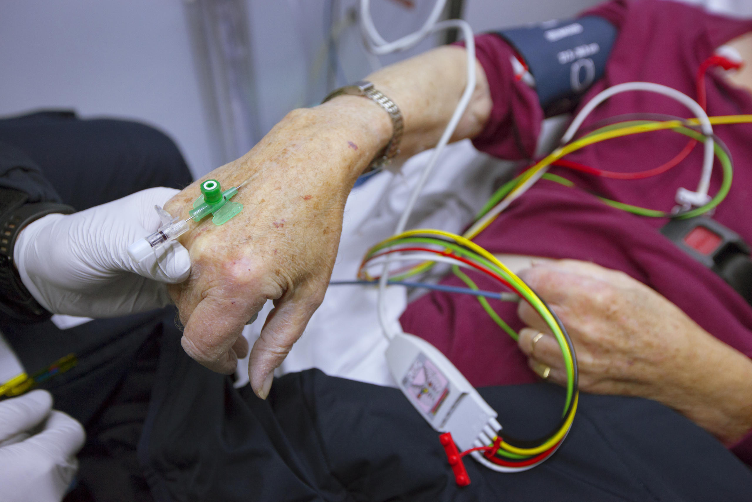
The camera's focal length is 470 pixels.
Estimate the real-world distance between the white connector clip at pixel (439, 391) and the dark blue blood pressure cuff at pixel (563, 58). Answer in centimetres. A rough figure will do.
40
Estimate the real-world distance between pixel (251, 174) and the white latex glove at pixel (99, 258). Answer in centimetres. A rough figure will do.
12
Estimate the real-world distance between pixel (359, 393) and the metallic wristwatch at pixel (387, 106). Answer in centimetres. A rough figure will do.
24
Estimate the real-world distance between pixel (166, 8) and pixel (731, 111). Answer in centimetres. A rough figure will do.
80
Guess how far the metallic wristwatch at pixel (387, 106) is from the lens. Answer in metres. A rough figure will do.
0.41
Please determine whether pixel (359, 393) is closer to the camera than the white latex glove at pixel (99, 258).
no
